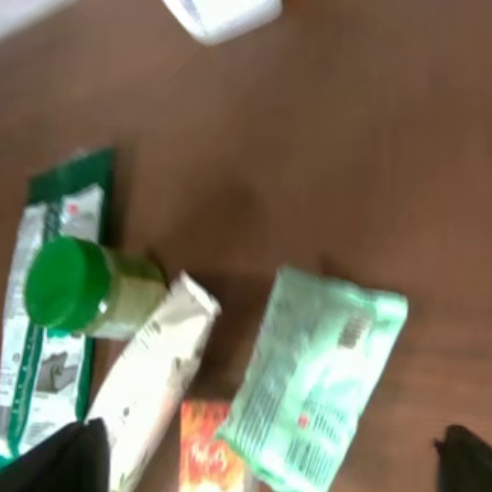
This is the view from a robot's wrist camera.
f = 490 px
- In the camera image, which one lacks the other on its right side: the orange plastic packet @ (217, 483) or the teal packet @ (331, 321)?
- the teal packet
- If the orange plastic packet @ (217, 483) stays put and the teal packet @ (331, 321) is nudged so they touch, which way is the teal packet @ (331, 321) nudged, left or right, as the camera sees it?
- left
